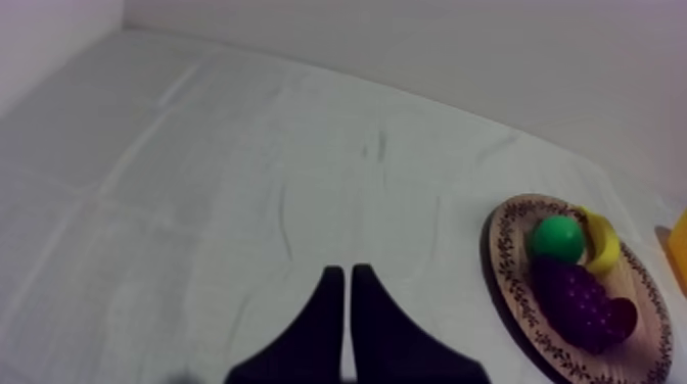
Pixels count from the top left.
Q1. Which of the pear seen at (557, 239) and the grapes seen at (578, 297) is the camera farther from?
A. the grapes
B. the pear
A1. B

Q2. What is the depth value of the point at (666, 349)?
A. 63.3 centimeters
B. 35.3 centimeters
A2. B

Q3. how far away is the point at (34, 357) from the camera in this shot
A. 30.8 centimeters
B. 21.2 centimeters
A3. B

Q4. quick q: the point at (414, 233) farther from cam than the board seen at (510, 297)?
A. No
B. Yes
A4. B

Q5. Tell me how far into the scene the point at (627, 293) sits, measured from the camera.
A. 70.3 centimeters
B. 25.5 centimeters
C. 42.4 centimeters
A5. C

